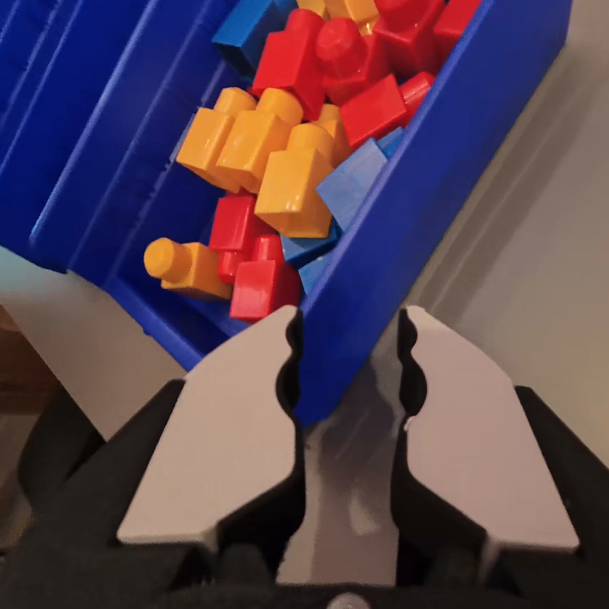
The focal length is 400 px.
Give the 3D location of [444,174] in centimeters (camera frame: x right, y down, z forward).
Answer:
(6.7, -6.0, 18.9)

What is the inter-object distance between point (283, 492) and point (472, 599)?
0.033m

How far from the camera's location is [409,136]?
0.490 feet

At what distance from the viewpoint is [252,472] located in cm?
7.1

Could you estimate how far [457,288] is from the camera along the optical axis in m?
0.227

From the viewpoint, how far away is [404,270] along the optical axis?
215 mm

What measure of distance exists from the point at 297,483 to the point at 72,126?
0.375 meters

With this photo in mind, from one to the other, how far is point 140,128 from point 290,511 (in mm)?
287

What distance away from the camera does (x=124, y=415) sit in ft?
1.163

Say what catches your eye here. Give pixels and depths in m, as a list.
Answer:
- empty bin (42, 41): 0.484 m
- blue bin (444, 171): 0.187 m

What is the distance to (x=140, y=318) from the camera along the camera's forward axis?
29.0 cm

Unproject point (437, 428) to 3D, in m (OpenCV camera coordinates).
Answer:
(0.027, 0.025, 0.077)

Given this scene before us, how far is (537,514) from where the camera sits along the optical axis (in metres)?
0.058

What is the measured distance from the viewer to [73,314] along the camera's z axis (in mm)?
434
